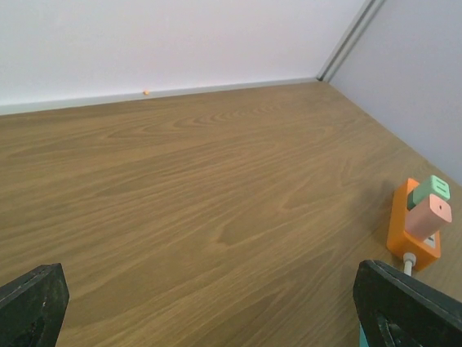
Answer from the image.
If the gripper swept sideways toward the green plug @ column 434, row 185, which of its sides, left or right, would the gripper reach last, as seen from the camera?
right
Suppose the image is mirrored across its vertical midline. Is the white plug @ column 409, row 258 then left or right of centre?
left
